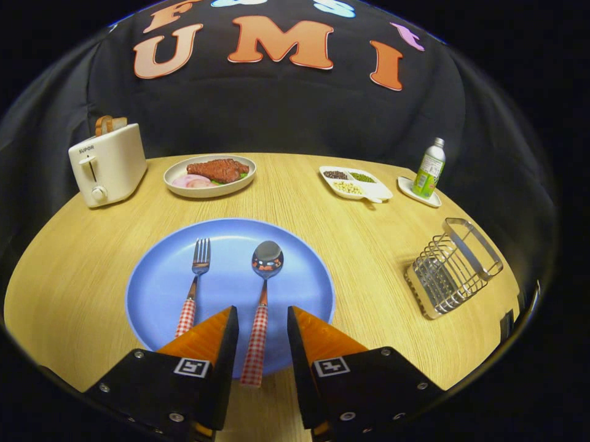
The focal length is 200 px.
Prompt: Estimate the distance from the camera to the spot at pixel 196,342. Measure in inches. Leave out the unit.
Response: 3.1

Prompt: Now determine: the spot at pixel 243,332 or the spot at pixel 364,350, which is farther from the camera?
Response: spot at pixel 243,332

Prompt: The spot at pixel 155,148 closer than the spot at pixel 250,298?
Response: nope

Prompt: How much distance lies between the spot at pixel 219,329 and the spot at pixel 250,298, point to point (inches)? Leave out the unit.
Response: 3.2

